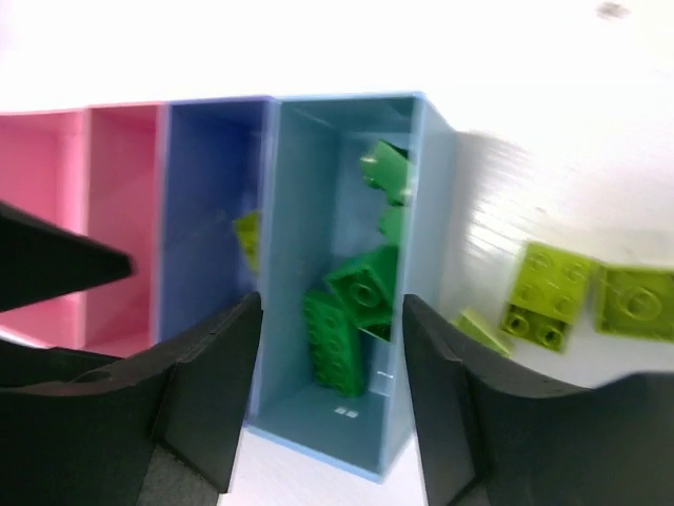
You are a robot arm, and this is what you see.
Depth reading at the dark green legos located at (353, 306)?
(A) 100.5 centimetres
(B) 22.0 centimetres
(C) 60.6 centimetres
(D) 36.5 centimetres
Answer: (B)
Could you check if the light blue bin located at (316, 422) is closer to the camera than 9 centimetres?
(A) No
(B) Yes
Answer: (A)
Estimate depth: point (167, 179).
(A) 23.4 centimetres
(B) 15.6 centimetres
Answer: (A)
